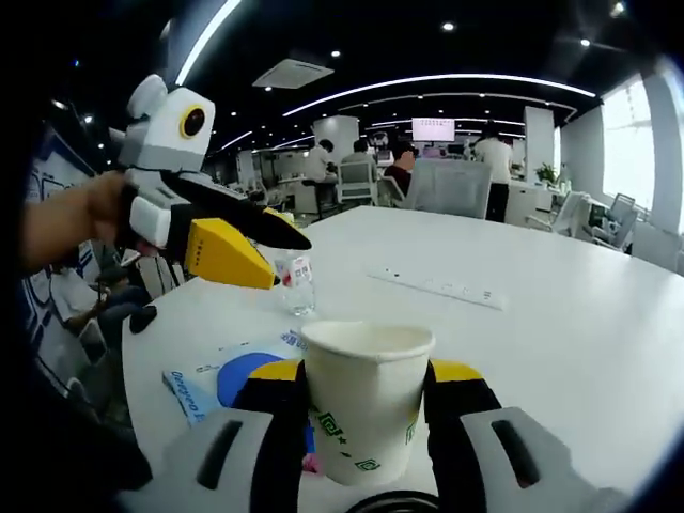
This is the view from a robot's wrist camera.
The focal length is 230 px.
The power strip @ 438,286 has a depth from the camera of 17.5 inches.
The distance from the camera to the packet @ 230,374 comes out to 8.4 inches.
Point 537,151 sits 132.3 inches from the camera.
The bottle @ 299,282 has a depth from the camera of 14.4 inches.
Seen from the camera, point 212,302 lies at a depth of 17.2 inches.
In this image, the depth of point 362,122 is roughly 201.0 inches.
